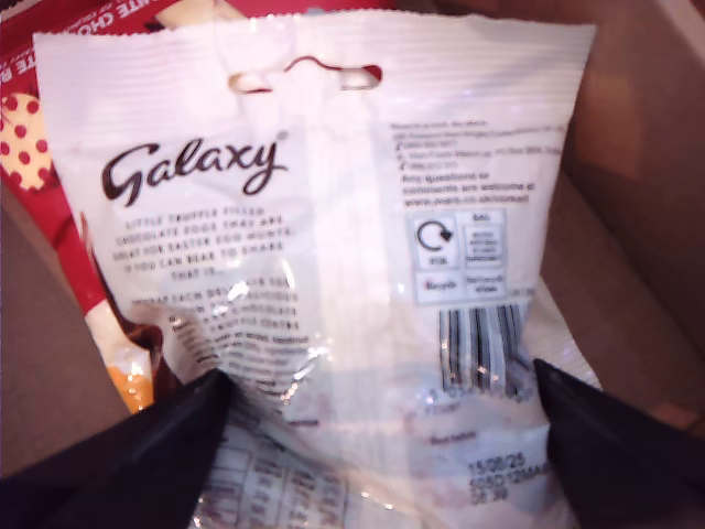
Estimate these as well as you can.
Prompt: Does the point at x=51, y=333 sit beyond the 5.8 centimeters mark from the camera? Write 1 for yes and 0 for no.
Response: 1

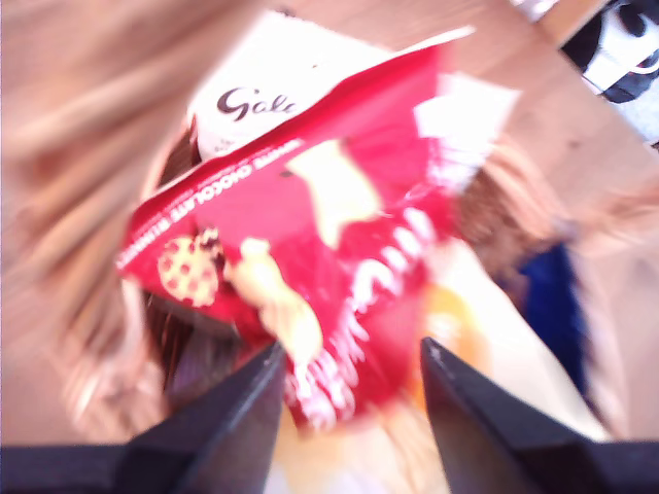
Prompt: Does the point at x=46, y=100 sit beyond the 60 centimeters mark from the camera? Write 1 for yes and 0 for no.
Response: 0

